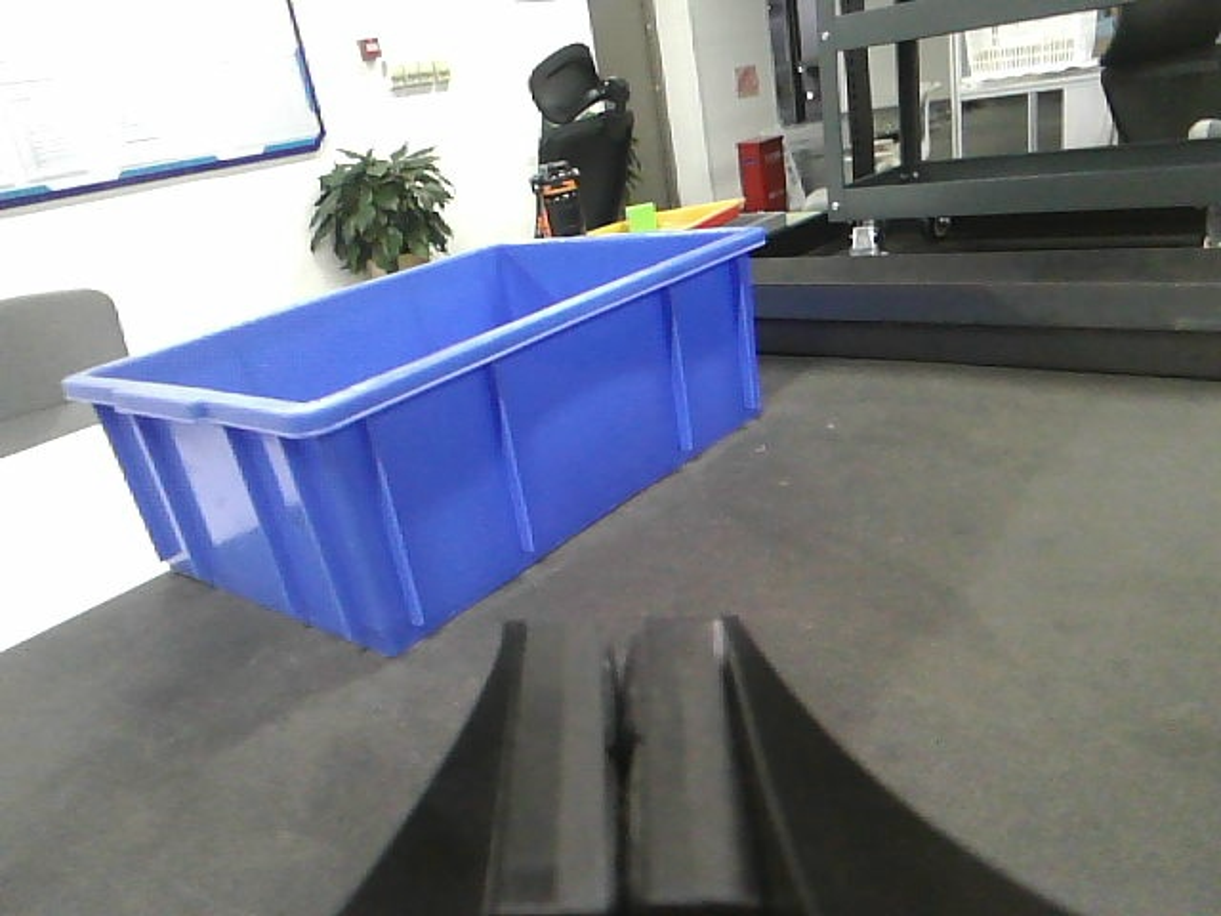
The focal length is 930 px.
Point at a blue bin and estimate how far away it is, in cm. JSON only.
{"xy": [353, 458], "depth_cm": 54.2}
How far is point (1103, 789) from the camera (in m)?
0.395
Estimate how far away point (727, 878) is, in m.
0.074
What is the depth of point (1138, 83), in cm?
182.9
